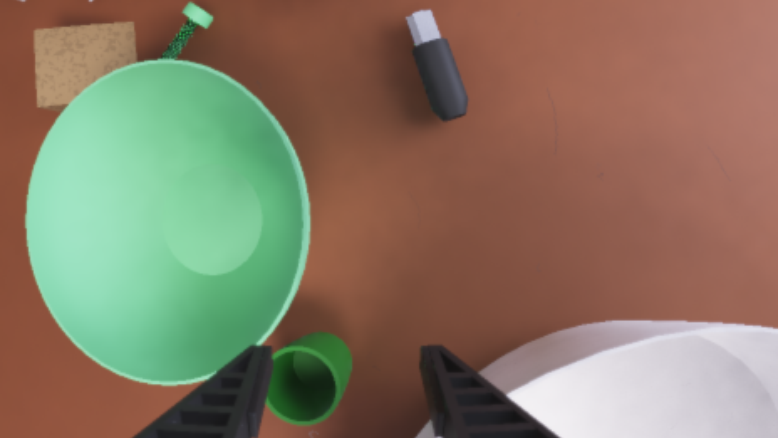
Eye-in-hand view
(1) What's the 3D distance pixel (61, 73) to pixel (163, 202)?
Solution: 88 millimetres
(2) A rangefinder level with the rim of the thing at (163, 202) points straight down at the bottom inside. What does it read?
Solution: 61 millimetres
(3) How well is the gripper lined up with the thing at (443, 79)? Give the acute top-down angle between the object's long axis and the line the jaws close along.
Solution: 73 deg
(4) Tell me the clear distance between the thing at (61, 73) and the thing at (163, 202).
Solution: 37 millimetres
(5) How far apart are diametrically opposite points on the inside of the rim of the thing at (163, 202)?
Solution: 127 millimetres
